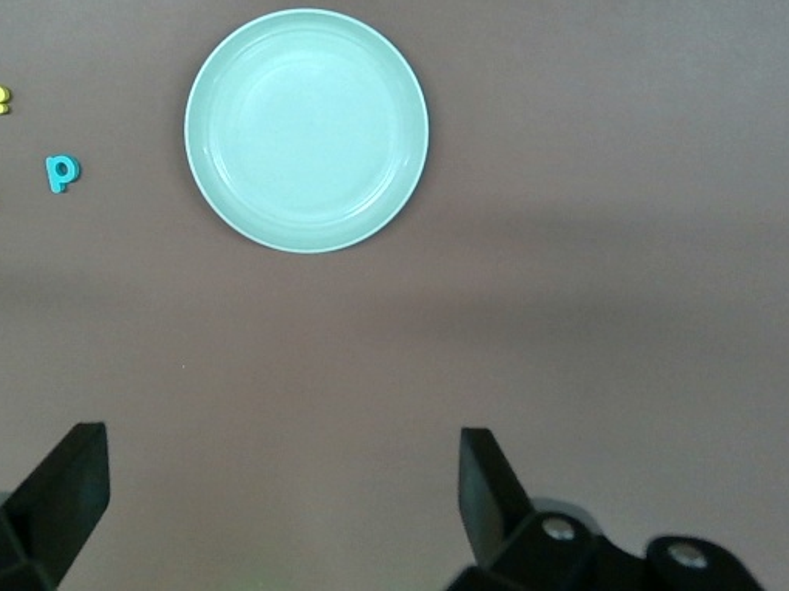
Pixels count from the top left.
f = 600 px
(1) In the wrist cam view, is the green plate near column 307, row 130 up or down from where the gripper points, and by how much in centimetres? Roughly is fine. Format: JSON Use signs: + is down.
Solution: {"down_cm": -10}
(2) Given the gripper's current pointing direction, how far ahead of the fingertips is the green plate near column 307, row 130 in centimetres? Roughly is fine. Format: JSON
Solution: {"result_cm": 36}
